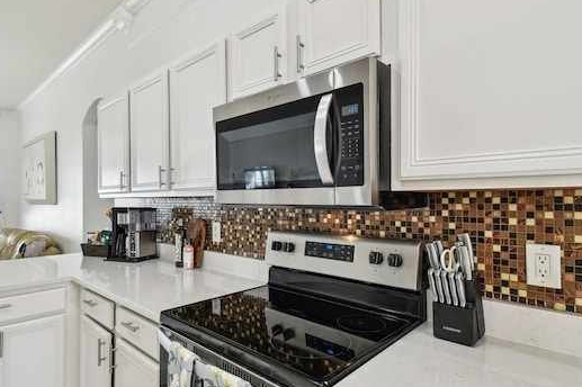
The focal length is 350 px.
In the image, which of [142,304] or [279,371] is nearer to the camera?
[279,371]

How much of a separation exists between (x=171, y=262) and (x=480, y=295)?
6.09 ft

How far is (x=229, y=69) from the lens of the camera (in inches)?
60.4

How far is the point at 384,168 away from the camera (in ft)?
3.42

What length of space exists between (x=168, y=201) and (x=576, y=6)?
2.24m

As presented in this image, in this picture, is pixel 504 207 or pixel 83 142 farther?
pixel 83 142

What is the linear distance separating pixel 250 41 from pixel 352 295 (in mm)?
1088

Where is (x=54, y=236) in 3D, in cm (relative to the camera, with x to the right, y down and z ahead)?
(-276, 51, 393)

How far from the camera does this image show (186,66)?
175cm

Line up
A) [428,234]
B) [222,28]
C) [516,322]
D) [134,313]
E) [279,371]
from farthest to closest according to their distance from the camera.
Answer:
[222,28]
[134,313]
[428,234]
[516,322]
[279,371]

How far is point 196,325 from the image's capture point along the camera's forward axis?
42.5 inches

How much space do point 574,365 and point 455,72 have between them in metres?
0.77

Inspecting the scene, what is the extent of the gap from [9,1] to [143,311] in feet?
8.69

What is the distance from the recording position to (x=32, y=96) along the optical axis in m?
4.54

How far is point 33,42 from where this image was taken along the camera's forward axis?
10.2 ft

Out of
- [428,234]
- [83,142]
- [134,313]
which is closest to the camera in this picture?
[428,234]

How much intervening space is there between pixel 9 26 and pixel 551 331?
157 inches

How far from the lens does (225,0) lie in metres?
1.77

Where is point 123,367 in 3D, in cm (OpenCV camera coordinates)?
(-74, 76, 147)

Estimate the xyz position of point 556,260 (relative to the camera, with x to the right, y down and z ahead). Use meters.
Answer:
(0.71, 0.18, 0.95)

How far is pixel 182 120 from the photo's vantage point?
1.76 meters

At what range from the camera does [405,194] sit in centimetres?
114

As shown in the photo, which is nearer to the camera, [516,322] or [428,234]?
[516,322]
